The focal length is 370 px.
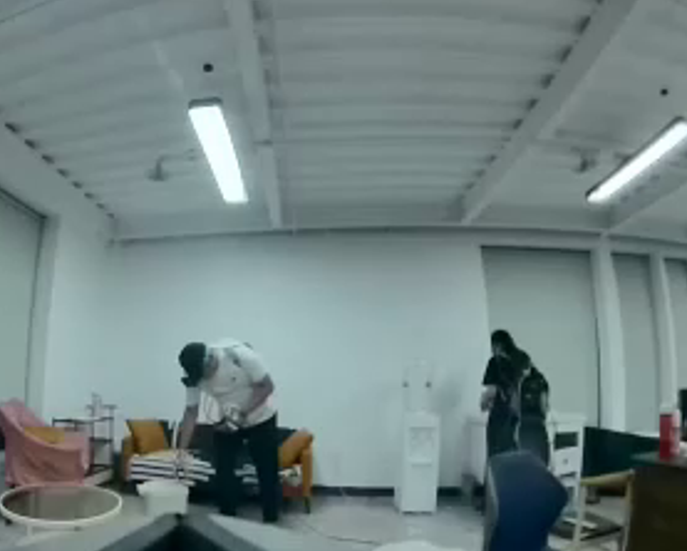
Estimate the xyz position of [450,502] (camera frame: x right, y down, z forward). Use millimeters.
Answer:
(1119, 2015, 3287)

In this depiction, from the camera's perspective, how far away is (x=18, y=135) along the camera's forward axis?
6.734 feet

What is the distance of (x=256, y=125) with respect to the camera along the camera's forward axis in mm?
2345

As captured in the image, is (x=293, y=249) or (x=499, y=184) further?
(x=293, y=249)

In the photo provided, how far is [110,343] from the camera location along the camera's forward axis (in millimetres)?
3359

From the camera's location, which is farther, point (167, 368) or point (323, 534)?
point (167, 368)

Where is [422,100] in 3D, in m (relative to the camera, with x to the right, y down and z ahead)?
(0.573, -1.153, 2.592)

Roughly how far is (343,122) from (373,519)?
3.00 meters

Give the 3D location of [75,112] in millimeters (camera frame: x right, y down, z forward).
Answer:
(-1714, -1218, 2062)

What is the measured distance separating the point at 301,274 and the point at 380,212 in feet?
3.36

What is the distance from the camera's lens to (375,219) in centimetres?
399.7

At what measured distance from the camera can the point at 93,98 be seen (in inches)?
78.19

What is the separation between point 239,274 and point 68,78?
8.068 ft

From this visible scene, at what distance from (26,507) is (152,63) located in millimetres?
2553

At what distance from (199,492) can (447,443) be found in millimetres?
2401

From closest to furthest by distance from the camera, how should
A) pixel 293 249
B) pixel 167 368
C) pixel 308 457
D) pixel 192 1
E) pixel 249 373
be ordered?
pixel 192 1, pixel 249 373, pixel 308 457, pixel 167 368, pixel 293 249

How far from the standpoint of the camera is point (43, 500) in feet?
4.08

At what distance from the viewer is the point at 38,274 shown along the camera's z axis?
2.54 m

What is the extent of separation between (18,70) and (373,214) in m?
3.29

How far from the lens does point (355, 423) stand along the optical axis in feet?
11.67

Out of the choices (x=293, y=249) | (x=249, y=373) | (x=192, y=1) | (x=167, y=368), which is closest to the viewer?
(x=192, y=1)

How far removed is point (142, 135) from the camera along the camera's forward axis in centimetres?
246.6

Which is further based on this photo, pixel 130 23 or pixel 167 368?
pixel 167 368
